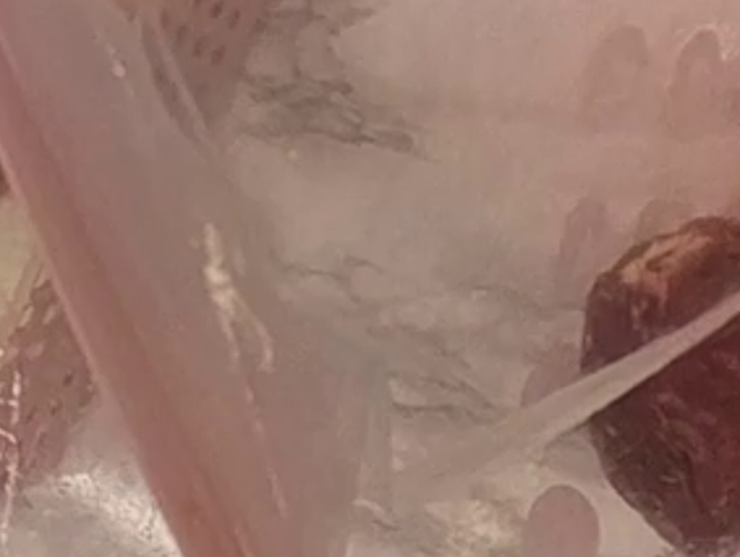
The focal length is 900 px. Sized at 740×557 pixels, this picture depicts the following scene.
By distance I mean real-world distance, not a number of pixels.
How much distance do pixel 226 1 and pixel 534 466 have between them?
19.8 cm

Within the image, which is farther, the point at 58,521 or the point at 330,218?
the point at 58,521

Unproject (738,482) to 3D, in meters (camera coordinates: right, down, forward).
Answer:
(0.125, 0.069, 0.283)

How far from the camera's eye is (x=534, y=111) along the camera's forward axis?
30.7 cm

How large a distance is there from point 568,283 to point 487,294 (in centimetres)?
2.8

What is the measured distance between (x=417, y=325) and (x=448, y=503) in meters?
0.064

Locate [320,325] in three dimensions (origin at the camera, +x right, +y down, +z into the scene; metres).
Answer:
(-0.018, 0.017, 0.323)

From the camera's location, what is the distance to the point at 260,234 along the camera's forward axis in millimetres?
327

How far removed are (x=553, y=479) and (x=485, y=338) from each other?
5.5cm

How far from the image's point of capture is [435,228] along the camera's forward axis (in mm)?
317

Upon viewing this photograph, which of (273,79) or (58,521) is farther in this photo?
(58,521)

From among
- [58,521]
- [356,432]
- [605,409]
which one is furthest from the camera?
[58,521]

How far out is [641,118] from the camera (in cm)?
29.6

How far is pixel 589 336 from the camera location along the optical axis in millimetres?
301

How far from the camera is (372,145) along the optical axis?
322mm

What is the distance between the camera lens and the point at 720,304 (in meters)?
0.282

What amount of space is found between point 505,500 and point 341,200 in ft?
0.400

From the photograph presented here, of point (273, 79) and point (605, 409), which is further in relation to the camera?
point (273, 79)

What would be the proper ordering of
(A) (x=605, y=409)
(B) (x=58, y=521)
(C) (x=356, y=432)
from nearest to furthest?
(A) (x=605, y=409)
(C) (x=356, y=432)
(B) (x=58, y=521)

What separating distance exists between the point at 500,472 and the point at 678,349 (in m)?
0.074

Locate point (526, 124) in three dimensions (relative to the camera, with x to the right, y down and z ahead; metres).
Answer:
(0.055, -0.053, 0.308)

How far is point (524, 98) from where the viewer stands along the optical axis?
308 mm

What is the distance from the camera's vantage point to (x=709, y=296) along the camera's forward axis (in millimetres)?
284
